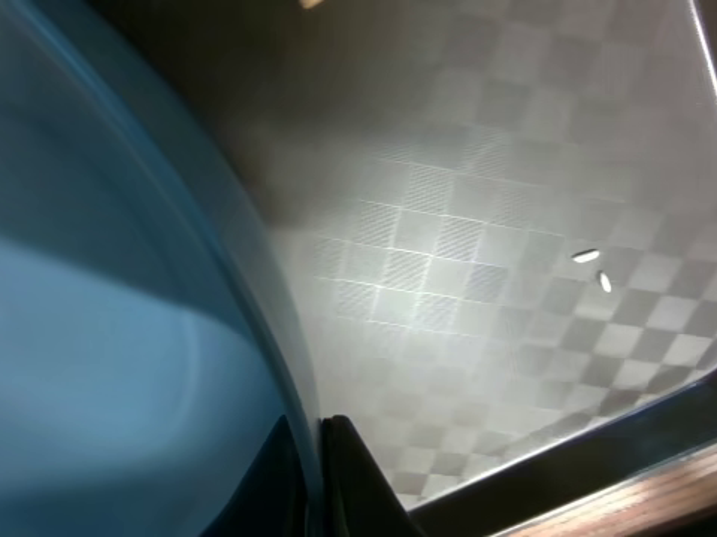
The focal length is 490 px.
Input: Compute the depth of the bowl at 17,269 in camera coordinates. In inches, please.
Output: I'd estimate 4.8 in.
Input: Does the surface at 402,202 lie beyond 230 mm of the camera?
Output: no
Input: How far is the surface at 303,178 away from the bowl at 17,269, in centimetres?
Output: Roughly 8.1 cm in a straight line.
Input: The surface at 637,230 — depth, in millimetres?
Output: It's roughly 144 mm from the lens.
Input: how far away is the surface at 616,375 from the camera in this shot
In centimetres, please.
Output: 16.7 cm or so.
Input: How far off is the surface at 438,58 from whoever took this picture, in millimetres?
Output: Roughly 118 mm.
